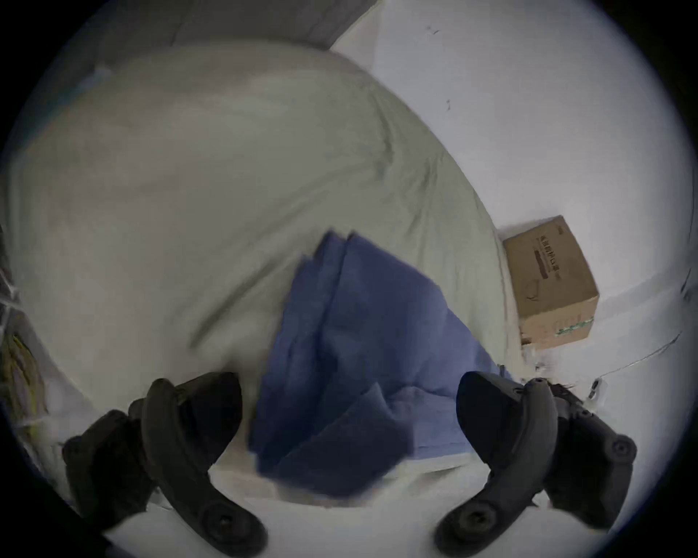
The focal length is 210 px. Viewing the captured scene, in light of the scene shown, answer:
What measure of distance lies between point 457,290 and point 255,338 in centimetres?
28.2

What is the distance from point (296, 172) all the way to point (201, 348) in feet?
0.47

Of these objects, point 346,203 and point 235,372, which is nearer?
point 235,372

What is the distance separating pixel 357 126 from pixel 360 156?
0.09 meters

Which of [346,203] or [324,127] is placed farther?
[324,127]

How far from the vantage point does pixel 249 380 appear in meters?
0.09

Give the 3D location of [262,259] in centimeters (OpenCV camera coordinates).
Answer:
(-5.0, -1.2, 11.2)

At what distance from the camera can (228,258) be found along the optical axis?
0.10 metres

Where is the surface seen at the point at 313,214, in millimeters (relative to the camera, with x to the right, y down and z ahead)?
(-27, -49, 148)

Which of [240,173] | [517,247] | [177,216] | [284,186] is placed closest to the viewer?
[177,216]

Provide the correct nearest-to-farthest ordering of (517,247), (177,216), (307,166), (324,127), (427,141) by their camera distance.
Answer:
(177,216) < (307,166) < (324,127) < (427,141) < (517,247)

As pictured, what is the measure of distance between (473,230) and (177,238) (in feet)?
2.04

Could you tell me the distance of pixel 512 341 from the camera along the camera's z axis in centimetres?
54.0

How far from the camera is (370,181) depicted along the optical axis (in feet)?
0.72

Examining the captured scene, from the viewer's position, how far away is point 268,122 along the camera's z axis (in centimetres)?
14.9

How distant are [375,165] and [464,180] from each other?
0.79 meters

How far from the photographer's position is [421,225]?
26.6cm

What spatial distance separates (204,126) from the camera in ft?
0.34

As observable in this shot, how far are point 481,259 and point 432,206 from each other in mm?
256

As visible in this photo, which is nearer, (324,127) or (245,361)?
(245,361)

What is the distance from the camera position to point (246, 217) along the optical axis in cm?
11.3

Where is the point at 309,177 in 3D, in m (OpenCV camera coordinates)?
(-0.033, -0.086, 0.158)

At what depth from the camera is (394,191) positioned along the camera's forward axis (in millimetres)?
247
